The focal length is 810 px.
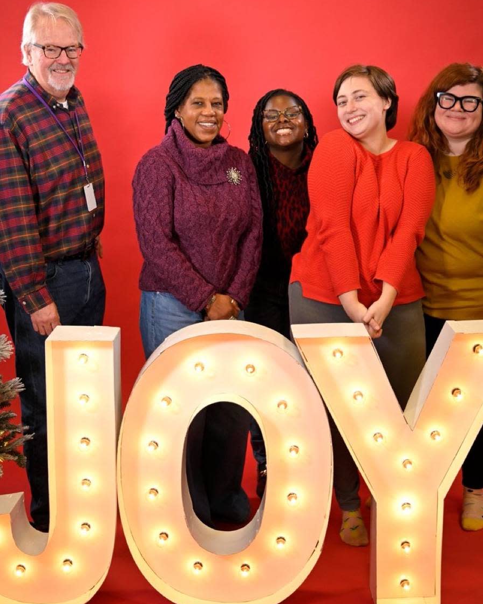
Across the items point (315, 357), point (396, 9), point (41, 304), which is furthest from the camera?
point (396, 9)

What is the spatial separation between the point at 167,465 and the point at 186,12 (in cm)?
226

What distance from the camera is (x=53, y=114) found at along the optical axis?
2.85m

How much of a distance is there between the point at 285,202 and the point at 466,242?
2.23 ft

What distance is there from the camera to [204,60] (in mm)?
3809

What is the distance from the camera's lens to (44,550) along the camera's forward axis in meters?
2.42

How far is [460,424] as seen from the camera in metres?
2.42

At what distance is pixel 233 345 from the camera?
2.34 meters

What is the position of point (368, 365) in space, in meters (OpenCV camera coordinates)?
(0.37, 0.19, 2.38)

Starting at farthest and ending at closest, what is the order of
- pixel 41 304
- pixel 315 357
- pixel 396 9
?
1. pixel 396 9
2. pixel 41 304
3. pixel 315 357

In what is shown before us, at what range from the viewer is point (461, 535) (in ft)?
9.80

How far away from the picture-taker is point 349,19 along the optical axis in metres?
3.75

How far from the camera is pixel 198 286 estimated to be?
2.74 metres

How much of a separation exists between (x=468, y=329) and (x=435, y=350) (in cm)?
15

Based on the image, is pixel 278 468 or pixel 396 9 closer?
pixel 278 468

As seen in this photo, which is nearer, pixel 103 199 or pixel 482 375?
pixel 482 375

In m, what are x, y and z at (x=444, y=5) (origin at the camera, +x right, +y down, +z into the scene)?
(0.93, -1.36, 3.74)

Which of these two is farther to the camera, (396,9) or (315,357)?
(396,9)

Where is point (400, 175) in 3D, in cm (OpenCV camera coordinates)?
(52, -41, 267)

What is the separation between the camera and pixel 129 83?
3827 millimetres

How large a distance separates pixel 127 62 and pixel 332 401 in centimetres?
215

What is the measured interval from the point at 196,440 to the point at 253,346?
28.1 inches

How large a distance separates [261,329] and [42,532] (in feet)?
3.43
